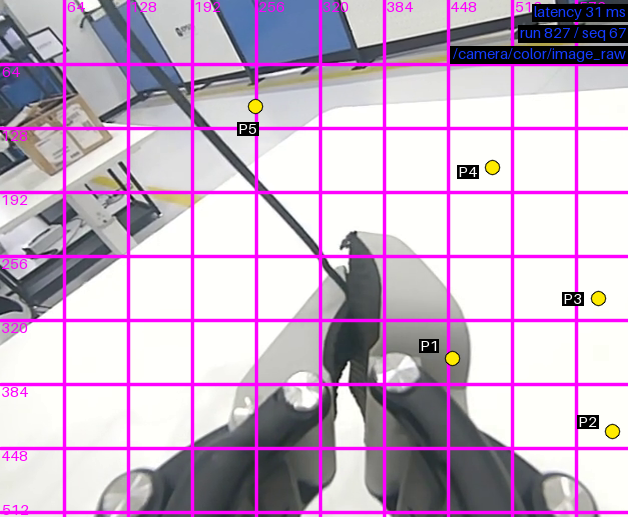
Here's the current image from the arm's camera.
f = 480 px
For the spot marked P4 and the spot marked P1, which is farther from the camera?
The spot marked P4.

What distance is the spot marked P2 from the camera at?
6.9 inches.

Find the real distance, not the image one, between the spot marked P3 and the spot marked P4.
6.8 inches.

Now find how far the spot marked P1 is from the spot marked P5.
133.1 inches.

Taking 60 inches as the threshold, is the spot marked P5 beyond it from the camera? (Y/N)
Y.

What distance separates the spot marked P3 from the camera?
9.0 inches.

